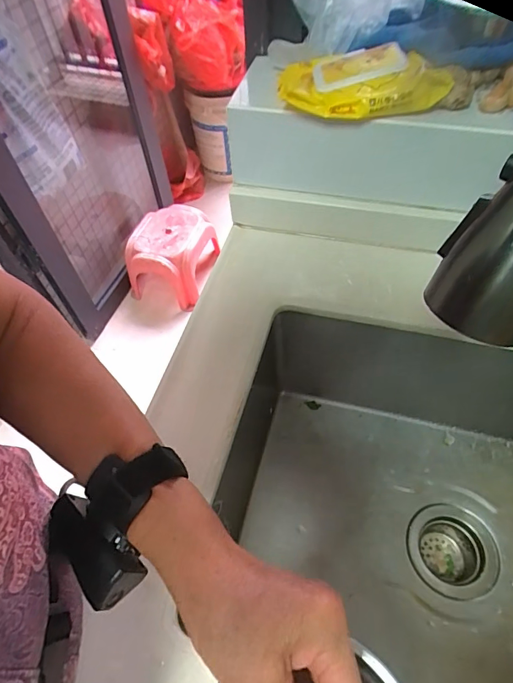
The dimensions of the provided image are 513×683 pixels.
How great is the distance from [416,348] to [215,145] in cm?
166.6

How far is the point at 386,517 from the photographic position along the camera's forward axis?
0.558 metres

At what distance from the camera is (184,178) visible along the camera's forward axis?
1871 millimetres

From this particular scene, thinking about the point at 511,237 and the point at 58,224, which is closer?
the point at 511,237

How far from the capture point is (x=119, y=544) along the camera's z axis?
258 mm

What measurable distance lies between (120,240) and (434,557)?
1.528 metres

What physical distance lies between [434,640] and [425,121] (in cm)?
56.2

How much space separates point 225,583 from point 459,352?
412 millimetres

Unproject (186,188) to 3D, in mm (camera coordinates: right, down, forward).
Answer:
(-317, -689, 1913)

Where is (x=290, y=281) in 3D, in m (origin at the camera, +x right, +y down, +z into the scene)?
(0.041, -0.073, 0.520)

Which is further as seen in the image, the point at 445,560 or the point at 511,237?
the point at 445,560

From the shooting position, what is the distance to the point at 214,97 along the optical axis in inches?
65.35

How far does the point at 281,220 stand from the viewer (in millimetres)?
550

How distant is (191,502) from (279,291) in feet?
1.036

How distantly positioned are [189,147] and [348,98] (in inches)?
64.95

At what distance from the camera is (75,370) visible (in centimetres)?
26.3

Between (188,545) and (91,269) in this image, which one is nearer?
(188,545)

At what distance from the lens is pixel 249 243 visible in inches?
22.23

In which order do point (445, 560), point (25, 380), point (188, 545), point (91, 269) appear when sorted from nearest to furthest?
1. point (188, 545)
2. point (25, 380)
3. point (445, 560)
4. point (91, 269)

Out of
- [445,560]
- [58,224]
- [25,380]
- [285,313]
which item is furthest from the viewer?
[58,224]

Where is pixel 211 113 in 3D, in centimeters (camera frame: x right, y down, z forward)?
(-18.5, -93.4, 173.1)

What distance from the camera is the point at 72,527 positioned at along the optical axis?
268 millimetres

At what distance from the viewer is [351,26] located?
46.0cm
